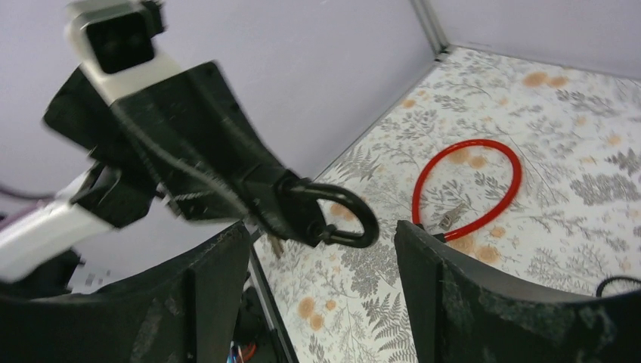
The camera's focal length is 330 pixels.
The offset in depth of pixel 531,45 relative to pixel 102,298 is fifty-seven centimetres.
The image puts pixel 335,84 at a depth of eighty-one centimetres.
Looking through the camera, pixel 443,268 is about nine centimetres away.
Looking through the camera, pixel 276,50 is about seventy-one centimetres away.
